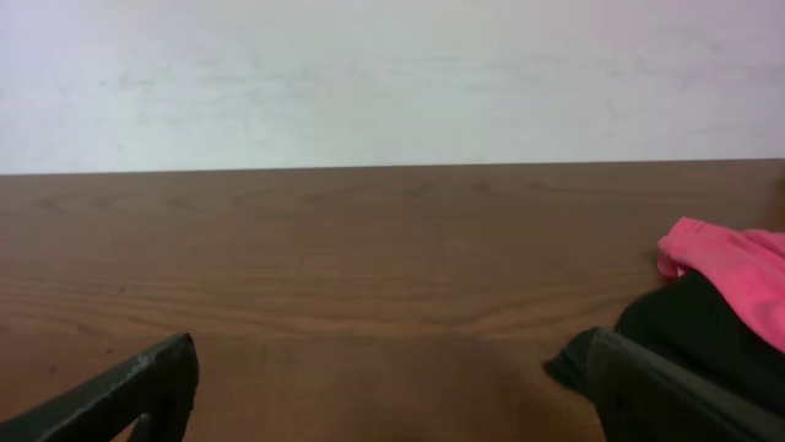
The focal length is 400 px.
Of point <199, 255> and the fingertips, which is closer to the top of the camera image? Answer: Point <199, 255> is nearer the top of the camera image than the fingertips.
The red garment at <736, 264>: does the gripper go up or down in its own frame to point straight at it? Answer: For pointing at the red garment at <736, 264>, the required vertical shift in the end effector's frame is down.
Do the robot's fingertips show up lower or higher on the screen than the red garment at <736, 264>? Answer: In the 2D image, the robot's fingertips appear lower than the red garment at <736, 264>.
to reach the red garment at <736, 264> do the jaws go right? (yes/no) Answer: Yes
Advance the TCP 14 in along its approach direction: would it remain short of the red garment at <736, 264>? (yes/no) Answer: No
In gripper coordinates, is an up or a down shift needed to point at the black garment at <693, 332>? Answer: In the gripper's own frame, pointing straight at the black garment at <693, 332> requires the gripper to move down.
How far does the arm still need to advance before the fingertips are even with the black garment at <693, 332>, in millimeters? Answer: The fingertips would come level with the black garment at <693, 332> after a forward move of 151 mm.
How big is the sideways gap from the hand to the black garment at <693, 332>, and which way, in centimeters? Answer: Relative to the jaws, the side-to-side position of the black garment at <693, 332> is 21.5 cm to the right.
